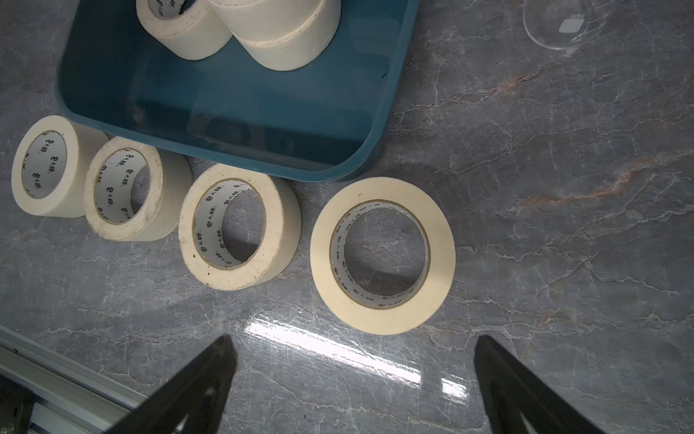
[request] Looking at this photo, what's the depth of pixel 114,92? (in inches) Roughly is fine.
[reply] About 12 in from the camera.
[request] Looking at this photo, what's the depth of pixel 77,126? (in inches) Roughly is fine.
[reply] About 12 in from the camera.
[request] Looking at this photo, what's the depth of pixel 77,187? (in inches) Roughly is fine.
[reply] About 12 in from the camera.
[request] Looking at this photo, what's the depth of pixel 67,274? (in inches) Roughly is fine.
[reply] About 13 in from the camera.
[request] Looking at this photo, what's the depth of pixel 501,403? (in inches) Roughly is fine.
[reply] About 3 in from the camera.
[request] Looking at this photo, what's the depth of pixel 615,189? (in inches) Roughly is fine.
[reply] About 7 in from the camera.
